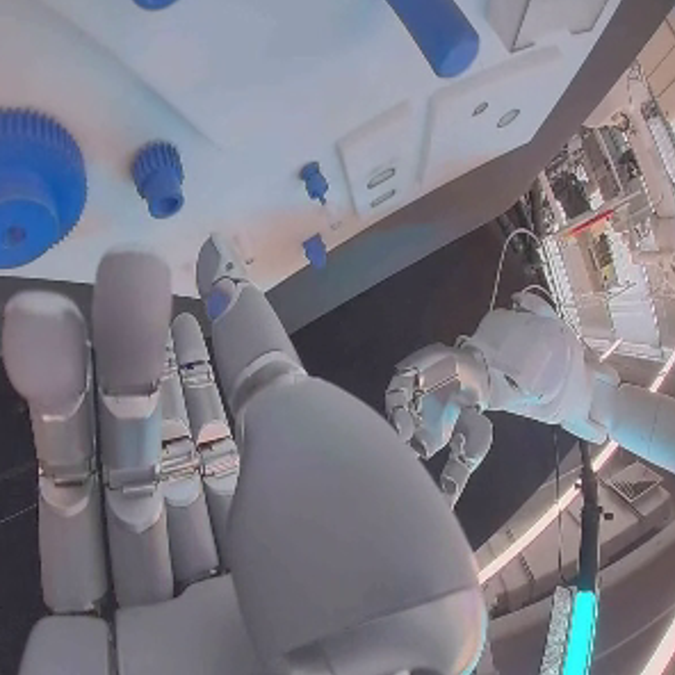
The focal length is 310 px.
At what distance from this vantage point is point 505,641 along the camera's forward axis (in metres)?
2.178

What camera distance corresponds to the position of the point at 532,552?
107.09 inches

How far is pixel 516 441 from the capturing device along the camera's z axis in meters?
1.322

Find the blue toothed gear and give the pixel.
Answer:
(10, 185)

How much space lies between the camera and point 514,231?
75.0 cm

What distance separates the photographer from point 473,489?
1280 millimetres
